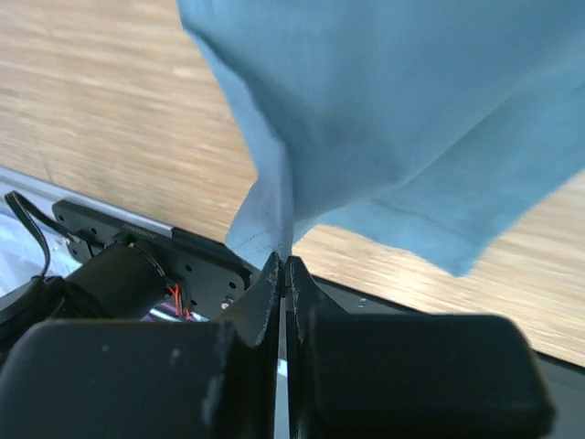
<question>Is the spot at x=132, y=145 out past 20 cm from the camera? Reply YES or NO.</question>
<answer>YES</answer>
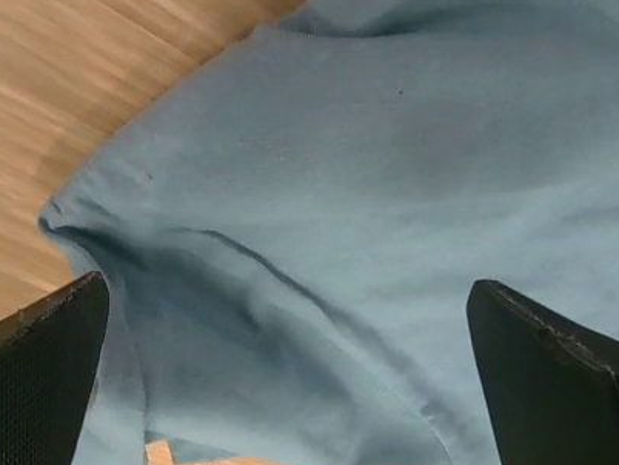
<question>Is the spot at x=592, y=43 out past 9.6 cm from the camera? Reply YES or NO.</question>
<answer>YES</answer>
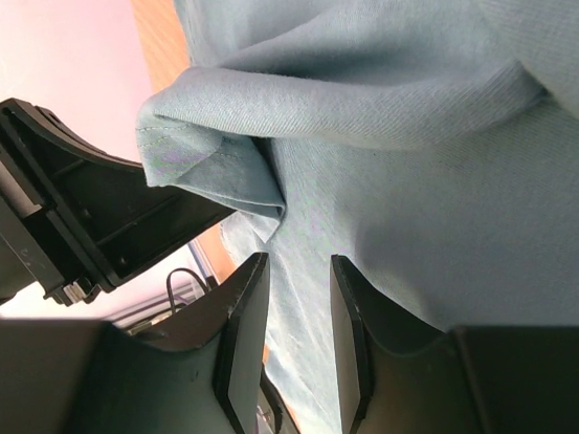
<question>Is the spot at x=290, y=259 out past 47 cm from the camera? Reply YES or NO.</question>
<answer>NO</answer>
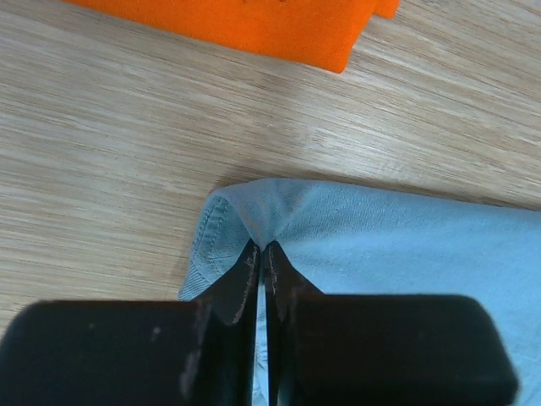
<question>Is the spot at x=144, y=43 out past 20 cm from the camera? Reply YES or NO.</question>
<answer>NO</answer>
